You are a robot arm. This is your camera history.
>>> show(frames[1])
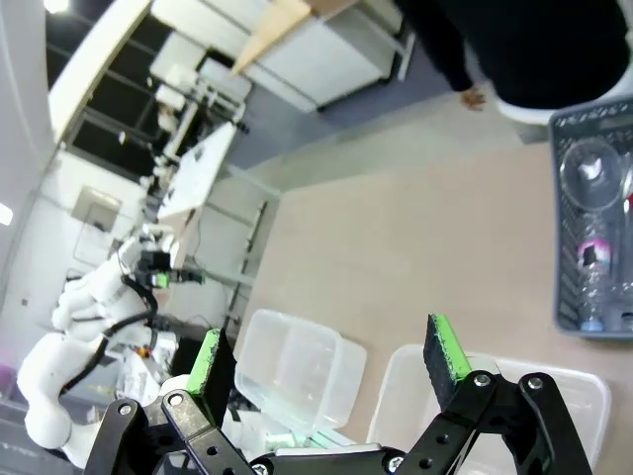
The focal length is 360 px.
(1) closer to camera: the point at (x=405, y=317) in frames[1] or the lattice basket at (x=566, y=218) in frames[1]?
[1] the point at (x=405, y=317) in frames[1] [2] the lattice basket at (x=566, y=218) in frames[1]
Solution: [2] the lattice basket at (x=566, y=218) in frames[1]
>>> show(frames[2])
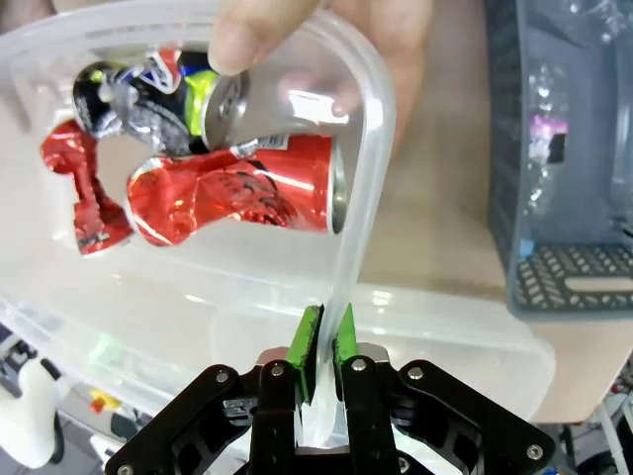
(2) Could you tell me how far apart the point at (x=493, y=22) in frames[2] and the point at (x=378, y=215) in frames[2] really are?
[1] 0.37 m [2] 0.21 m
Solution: [2] 0.21 m
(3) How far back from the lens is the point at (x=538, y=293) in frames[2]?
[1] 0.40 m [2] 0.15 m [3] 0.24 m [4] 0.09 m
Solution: [3] 0.24 m
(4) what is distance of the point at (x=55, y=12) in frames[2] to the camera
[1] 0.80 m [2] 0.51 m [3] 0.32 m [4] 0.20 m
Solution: [3] 0.32 m
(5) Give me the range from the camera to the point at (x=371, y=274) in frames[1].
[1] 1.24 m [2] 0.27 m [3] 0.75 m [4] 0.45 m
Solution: [3] 0.75 m
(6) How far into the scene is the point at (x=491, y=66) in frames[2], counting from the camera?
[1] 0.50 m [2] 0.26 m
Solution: [2] 0.26 m
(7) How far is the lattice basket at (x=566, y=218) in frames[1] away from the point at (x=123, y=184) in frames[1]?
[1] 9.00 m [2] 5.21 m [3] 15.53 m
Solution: [2] 5.21 m
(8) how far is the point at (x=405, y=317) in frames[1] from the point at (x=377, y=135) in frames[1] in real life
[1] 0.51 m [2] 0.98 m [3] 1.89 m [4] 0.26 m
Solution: [3] 1.89 m
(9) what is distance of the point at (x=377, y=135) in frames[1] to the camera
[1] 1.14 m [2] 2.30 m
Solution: [2] 2.30 m
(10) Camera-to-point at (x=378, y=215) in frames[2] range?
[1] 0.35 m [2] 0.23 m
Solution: [1] 0.35 m
